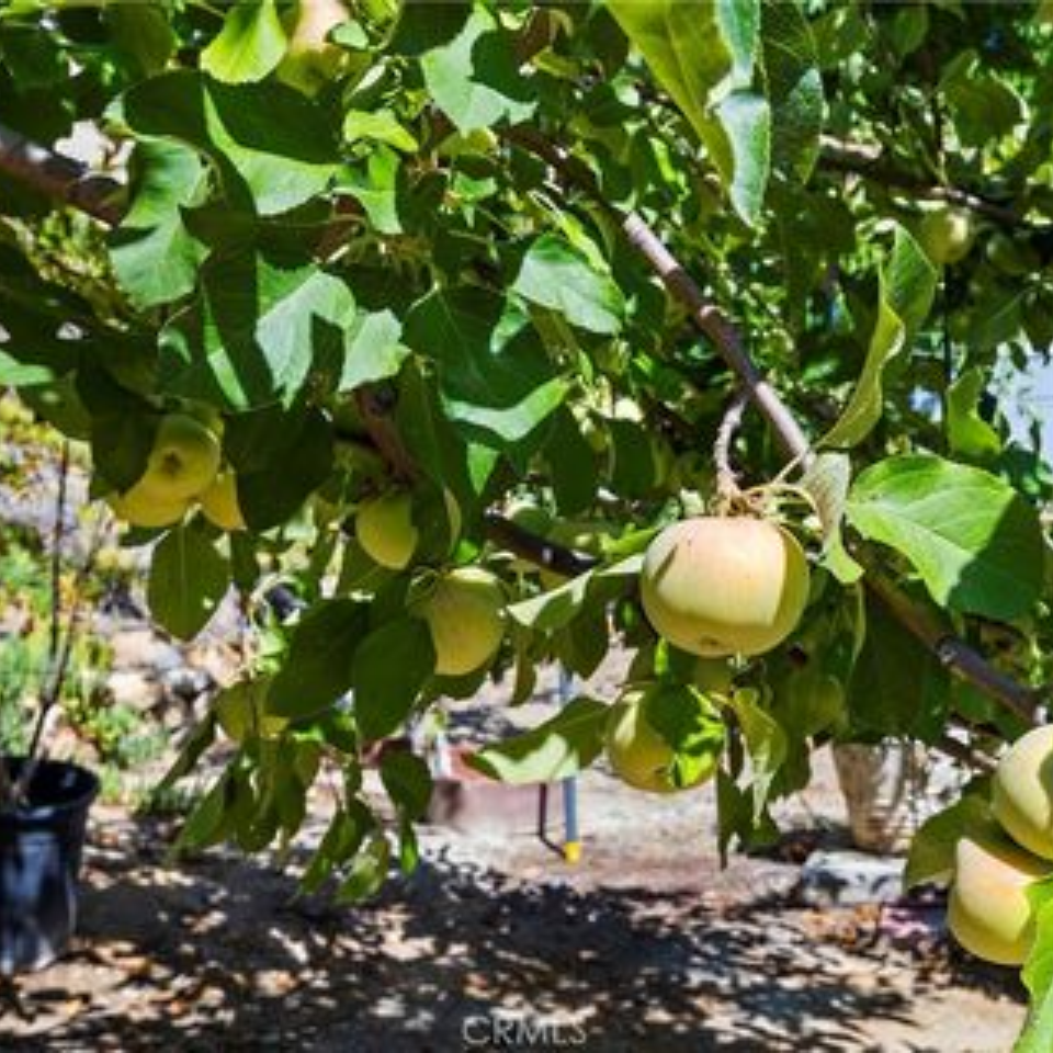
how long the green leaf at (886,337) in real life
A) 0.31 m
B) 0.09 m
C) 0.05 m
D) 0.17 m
B)
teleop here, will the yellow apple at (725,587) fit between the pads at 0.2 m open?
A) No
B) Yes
B)
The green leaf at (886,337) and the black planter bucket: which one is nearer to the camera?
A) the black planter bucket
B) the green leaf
B)
